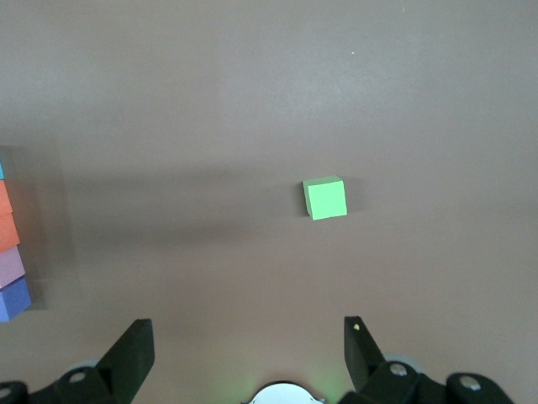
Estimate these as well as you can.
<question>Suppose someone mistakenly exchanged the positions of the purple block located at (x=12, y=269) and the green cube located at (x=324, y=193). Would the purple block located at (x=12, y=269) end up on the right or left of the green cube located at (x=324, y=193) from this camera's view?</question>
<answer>Right.</answer>
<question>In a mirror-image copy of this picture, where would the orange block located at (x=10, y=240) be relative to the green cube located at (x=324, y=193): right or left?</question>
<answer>Right.</answer>
